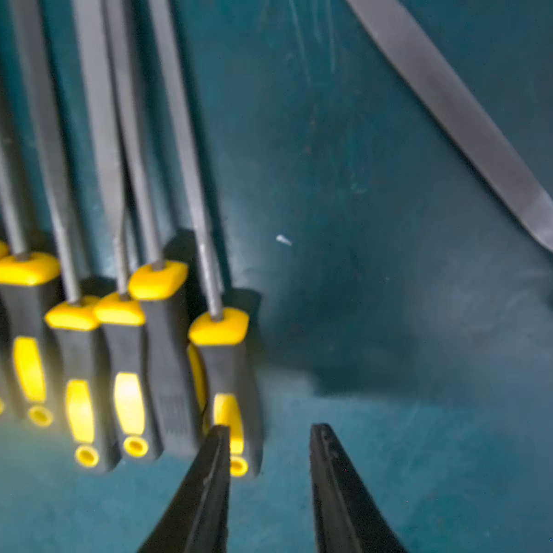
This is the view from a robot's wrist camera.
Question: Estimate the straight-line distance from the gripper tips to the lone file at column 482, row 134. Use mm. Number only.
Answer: 101

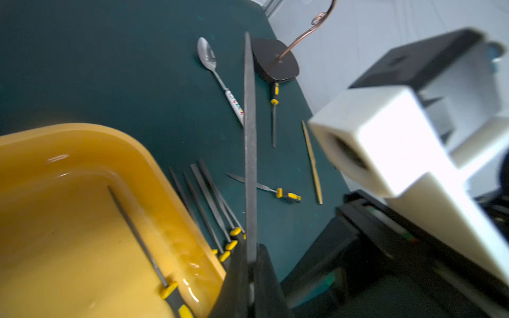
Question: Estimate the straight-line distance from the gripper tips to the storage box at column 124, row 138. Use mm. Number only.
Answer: 138

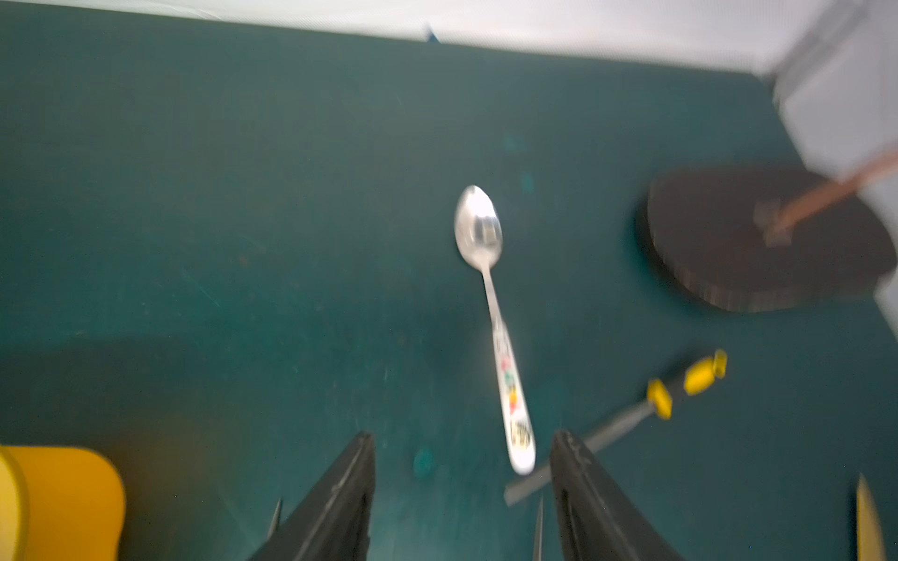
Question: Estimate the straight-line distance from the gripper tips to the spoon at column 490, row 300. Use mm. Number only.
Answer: 156

